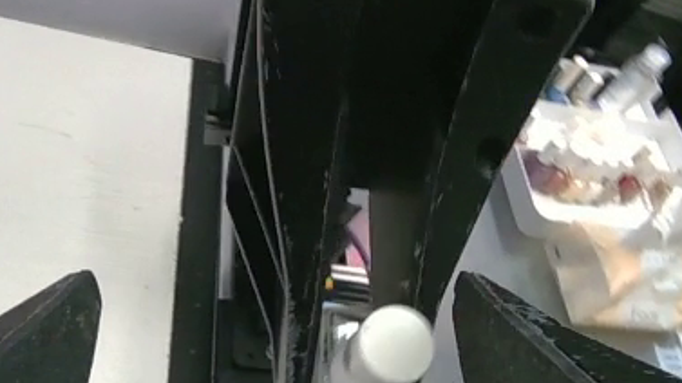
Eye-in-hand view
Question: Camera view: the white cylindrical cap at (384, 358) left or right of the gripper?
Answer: right

